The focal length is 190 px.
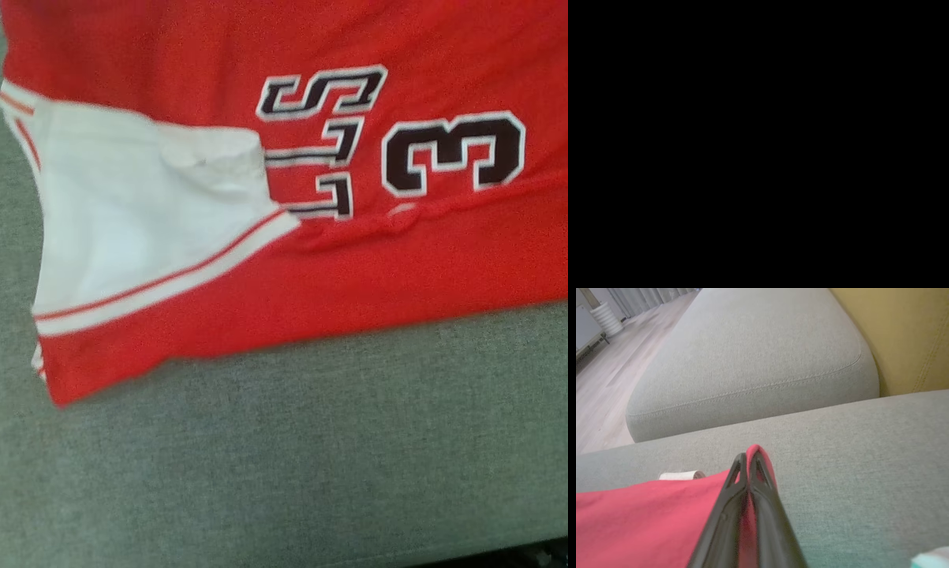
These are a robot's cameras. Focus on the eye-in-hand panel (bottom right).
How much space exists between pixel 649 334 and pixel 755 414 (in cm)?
229.7

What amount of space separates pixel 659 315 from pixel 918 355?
117.38 inches

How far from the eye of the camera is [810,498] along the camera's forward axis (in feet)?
0.511

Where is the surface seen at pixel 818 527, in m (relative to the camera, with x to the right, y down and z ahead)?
(0.041, 0.073, 0.139)

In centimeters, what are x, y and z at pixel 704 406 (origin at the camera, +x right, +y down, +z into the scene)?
(-11.2, -4.2, 36.8)

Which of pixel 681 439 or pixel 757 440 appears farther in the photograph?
pixel 681 439

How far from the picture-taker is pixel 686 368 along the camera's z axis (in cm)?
41.4

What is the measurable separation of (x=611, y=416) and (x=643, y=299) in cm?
274.8

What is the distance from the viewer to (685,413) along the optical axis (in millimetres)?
377

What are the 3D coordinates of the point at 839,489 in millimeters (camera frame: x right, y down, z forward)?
(62, 50, 157)

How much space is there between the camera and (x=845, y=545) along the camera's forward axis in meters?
0.127

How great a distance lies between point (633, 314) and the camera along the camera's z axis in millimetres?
3014

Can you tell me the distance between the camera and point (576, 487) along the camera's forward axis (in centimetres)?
23.4

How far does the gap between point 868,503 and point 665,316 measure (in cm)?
291.4

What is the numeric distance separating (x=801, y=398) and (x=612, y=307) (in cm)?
385.4

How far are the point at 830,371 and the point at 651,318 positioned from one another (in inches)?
119.10

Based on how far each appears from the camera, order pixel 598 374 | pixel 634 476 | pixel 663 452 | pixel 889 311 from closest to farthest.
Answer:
pixel 634 476 < pixel 663 452 < pixel 889 311 < pixel 598 374

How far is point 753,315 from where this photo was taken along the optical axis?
1.614 ft

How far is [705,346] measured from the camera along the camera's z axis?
449 mm

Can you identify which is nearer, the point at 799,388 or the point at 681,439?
the point at 681,439

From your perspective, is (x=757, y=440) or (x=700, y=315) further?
(x=700, y=315)

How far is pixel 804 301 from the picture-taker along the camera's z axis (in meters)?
0.495

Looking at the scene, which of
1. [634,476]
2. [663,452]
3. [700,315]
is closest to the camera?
[634,476]
